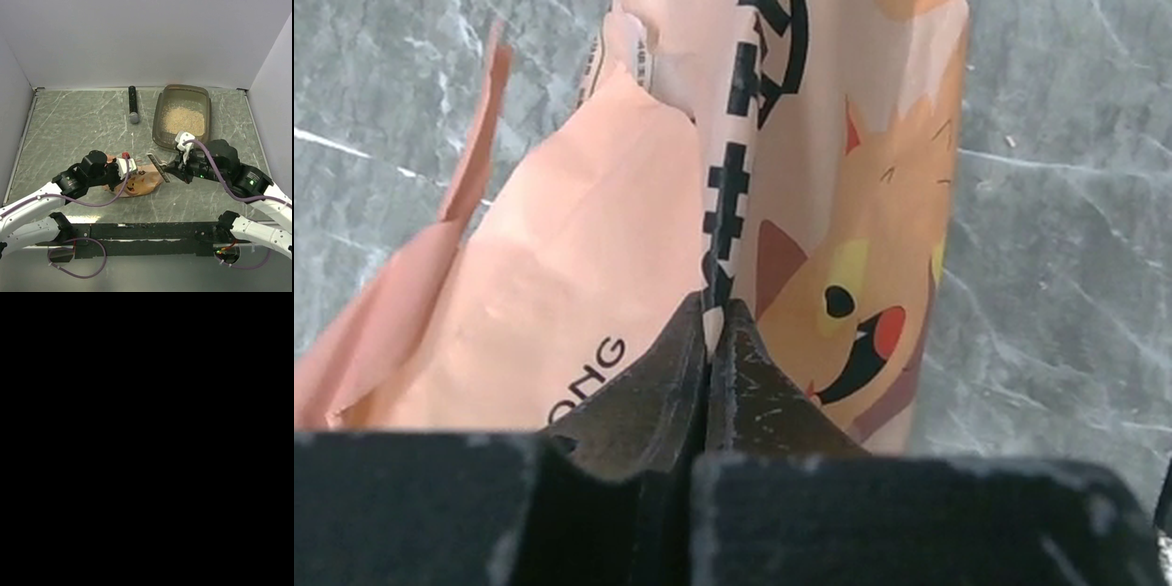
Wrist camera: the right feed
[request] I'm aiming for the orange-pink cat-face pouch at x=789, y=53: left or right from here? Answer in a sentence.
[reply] To center on the orange-pink cat-face pouch at x=789, y=53, the arm must translate right.
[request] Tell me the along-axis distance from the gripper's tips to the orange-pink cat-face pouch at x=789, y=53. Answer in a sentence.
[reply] The approach-axis offset between the TCP and the orange-pink cat-face pouch at x=789, y=53 is 3.1 centimeters.
